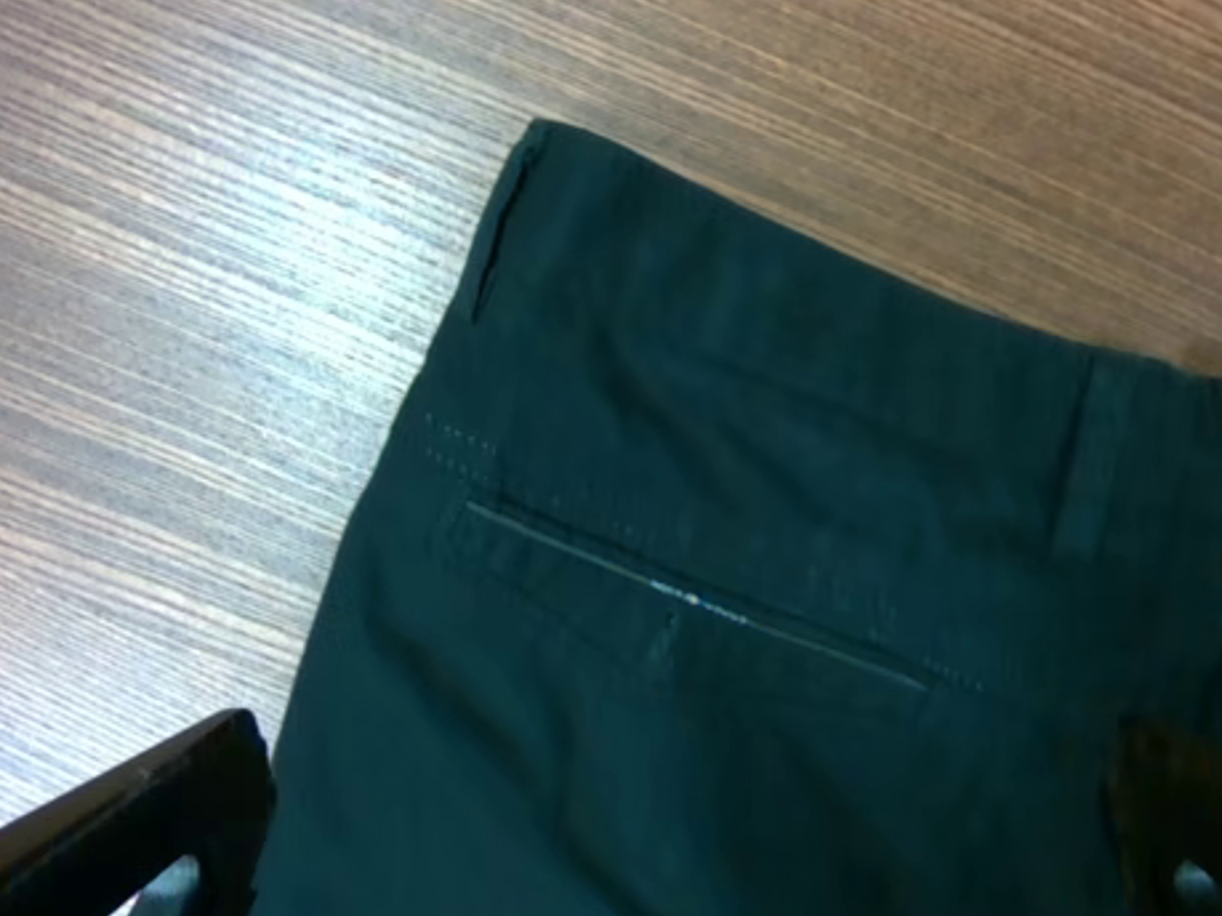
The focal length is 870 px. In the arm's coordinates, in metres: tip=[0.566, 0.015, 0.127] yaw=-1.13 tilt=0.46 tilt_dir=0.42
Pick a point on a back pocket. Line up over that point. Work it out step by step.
Back pocket: at (720, 632)
Where the gripper would land: (684, 583)
Error right in the image ~ 0.009 m
Error up in the image ~ -0.013 m
Image right, in the arm's axes = (cos(yaw), sin(yaw)) = (cos(-1.13), sin(-1.13)) = (0.427, -0.904)
Image up, in the arm's axes = (-sin(yaw), cos(yaw)) = (0.904, 0.427)
Move = error right * image right + error up * image up = 0.009 * (0.427, -0.904) + (-0.013) * (0.904, 0.427) = (-0.008, -0.014) m
Goal = tip + move = (0.566, 0.015) + (-0.008, -0.014) = (0.558, 0.001) m
Distance to move = sqrt((-0.008)**2 + (-0.014)**2) = 0.016 m
Lined up to begin with (within 0.02 m)? 0.016 < 0.02, so yes
